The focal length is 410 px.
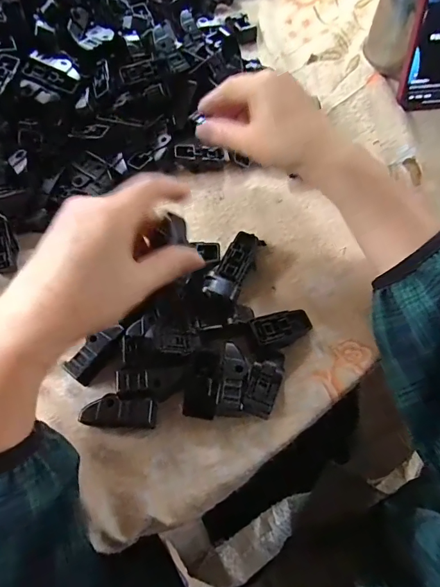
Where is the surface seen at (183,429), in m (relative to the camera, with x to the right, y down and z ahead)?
(-0.025, 0.094, 0.284)

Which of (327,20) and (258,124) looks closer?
(258,124)

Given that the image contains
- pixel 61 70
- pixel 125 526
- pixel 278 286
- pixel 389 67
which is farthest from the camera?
pixel 389 67

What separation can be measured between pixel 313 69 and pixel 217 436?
417 mm

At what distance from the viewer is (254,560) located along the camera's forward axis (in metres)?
0.399

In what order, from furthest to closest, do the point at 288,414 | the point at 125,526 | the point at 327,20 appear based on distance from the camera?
the point at 327,20 → the point at 288,414 → the point at 125,526

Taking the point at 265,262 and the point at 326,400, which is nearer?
the point at 326,400

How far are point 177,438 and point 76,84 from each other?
0.323 m

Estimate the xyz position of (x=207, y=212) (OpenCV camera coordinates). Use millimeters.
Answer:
(-11, -74, 372)

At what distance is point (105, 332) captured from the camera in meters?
0.297

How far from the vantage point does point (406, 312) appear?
0.928ft

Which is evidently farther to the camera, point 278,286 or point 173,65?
point 173,65

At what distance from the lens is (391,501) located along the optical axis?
44.9 cm

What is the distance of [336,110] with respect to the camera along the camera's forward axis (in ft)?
1.413

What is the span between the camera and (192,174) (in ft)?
1.292

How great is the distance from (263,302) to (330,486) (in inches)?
9.68

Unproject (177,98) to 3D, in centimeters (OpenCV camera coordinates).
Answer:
(-4.1, -18.9, 39.8)

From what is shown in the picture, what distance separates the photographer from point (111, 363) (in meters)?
0.308

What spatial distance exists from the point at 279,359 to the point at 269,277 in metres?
0.073

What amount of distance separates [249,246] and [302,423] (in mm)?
140

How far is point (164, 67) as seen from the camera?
386mm

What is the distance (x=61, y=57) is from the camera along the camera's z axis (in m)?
0.385

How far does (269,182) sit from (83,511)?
0.304 meters
